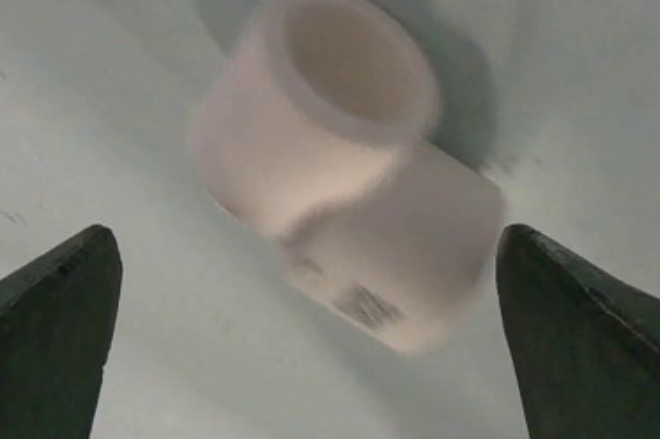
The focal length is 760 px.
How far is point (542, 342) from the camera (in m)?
0.117
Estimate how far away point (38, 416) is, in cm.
10.6
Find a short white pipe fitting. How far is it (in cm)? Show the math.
Position in the image: (326, 170)
Edge pixels: (241, 39), (474, 293)
Span in pixels = √((474 − 241)² + (293 − 39)²) = 345 px
Actual span ≈ 6.0 cm
Depth = focal length × actual span / span in pixels = 760 × 6.0 / 345 = 13.2 cm
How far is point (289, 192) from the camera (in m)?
0.126
